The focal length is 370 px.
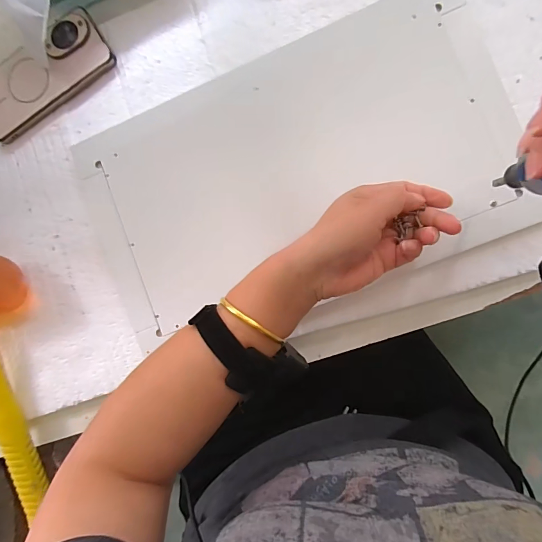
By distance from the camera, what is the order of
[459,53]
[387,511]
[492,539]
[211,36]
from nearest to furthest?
[492,539]
[387,511]
[459,53]
[211,36]

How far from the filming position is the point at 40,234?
429 millimetres

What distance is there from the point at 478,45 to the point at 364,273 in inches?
10.01

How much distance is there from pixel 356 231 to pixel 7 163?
419 millimetres

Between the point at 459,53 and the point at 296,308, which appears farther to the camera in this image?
the point at 459,53

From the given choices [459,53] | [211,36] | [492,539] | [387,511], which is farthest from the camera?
[211,36]

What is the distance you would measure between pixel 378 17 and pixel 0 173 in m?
0.446

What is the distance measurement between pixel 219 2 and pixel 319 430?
0.470m

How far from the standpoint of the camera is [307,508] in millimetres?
228

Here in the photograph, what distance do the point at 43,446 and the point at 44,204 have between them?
0.282 m

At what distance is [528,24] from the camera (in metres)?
0.349

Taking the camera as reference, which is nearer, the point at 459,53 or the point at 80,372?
the point at 459,53

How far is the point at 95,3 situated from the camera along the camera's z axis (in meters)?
0.440

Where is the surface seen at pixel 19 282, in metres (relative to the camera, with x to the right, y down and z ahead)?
(-0.273, 0.013, 0.417)

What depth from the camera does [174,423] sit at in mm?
269

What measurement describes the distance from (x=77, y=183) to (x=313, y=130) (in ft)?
0.870

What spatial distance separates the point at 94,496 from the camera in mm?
248

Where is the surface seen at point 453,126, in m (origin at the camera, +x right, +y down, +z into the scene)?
(0.179, -0.141, 0.356)

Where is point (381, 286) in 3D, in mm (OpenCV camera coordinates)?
(113, 16, 367)

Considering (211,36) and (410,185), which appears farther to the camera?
(211,36)

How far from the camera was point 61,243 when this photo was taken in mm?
430

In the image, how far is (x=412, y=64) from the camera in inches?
14.27

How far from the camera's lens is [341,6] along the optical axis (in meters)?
0.381
